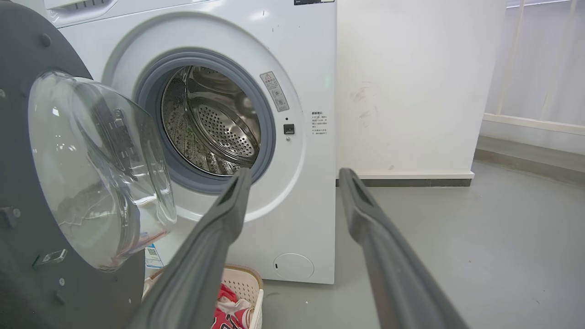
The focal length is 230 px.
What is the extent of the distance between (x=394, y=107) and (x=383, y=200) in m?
0.421

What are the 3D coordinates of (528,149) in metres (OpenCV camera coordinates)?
(1.379, -0.062, 1.238)

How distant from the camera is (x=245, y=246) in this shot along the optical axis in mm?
617

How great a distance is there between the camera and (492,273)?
2.091 feet

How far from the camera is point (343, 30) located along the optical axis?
2.927 ft

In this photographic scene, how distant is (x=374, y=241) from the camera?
0.074m

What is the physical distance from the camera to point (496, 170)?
3.854ft

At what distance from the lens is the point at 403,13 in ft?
2.742

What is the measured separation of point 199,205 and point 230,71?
14.13 inches

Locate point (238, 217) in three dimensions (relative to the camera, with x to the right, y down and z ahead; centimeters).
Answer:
(-2.1, 2.3, 9.2)

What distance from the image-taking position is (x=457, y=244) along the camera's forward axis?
0.755m

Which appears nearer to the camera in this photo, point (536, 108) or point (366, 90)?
point (366, 90)

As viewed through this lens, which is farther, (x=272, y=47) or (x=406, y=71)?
(x=406, y=71)

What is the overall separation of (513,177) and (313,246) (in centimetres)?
119.2

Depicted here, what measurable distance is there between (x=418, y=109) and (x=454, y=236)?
52.7 centimetres

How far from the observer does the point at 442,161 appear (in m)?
1.038

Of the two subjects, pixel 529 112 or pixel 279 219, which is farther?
pixel 529 112
